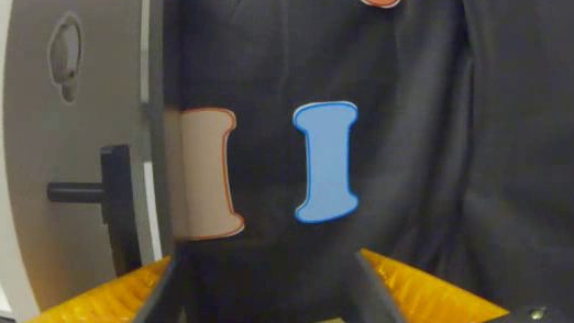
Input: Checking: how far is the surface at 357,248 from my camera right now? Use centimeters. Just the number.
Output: 83.5
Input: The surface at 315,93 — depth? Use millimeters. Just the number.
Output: 759
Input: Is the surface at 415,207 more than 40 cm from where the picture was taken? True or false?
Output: True.
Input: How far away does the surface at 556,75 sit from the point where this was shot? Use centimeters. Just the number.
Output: 63.7
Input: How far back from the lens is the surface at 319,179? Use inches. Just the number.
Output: 30.9
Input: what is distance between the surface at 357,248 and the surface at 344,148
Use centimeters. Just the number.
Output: 28.3
